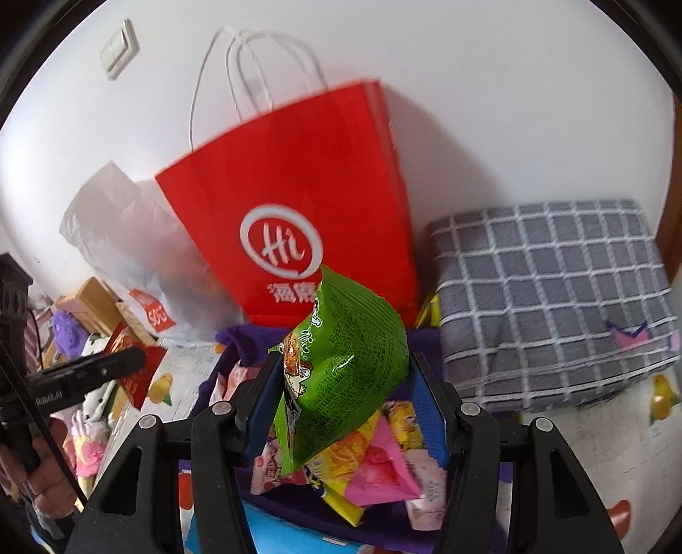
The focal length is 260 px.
Is the camera closer to pixel column 451, row 101 than to pixel column 209, row 303?
(A) No
(B) Yes
B
Has pixel column 247, row 481 got more than 100 millimetres of space between it and the camera?
(A) Yes
(B) No
A
Guess how far pixel column 244, row 263 is from the lens.
(A) 547 millimetres
(B) 274 millimetres
B
i need the depth for pixel column 336, row 398
(A) 129 millimetres
(B) 89 millimetres
B
At what distance from the camera does pixel column 359, row 79 appear?
(A) 132 millimetres
(B) 218 millimetres
B
How far does the camera sit from pixel column 486, row 209?
(A) 284 millimetres
(B) 161 millimetres
A
How far off is pixel column 336, row 398 from pixel column 486, row 209?
(A) 556 millimetres
(B) 296 millimetres
(C) 84 millimetres
(D) 157 millimetres
B
